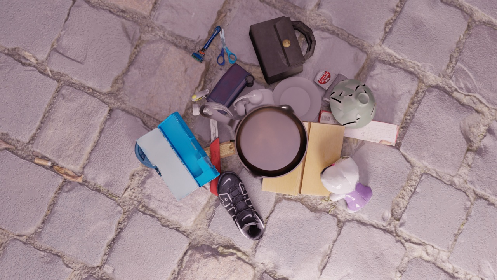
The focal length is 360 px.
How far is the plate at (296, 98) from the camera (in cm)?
123.0
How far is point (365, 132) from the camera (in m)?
1.205
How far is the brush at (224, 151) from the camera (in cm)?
120.7
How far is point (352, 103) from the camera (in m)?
1.132
